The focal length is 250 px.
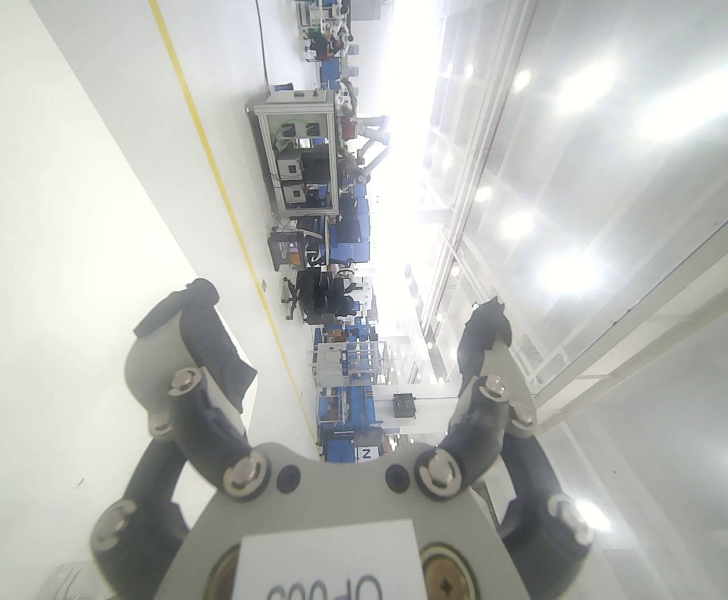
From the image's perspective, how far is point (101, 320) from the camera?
0.349 meters

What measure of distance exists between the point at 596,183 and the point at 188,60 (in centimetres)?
491.2

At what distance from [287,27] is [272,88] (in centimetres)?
171.1

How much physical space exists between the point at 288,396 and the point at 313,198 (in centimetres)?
291.3

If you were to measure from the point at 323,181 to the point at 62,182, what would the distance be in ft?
10.854

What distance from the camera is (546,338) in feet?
15.426

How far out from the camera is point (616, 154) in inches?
129.76

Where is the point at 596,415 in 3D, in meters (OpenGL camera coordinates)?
(4.257, -2.031, -4.377)

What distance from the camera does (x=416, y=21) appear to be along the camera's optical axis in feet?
16.741

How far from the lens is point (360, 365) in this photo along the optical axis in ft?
20.573

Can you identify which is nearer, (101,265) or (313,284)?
(101,265)

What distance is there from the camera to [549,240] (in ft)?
14.422

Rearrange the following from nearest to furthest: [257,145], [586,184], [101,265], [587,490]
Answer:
[101,265] → [257,145] → [586,184] → [587,490]

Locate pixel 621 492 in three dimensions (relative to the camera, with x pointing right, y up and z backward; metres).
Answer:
(4.298, -3.085, -4.010)

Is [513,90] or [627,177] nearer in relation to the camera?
[627,177]

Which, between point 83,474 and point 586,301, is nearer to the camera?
point 83,474

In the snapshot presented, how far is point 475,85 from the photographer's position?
5.470 meters

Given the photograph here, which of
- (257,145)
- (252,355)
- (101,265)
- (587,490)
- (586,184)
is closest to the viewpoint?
(101,265)

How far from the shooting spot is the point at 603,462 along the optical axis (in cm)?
426.2

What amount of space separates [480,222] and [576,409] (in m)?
4.231

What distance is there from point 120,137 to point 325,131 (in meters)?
2.239

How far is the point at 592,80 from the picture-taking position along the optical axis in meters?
3.479

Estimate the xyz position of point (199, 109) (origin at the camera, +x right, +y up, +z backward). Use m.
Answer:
(-1.072, 1.342, -1.810)
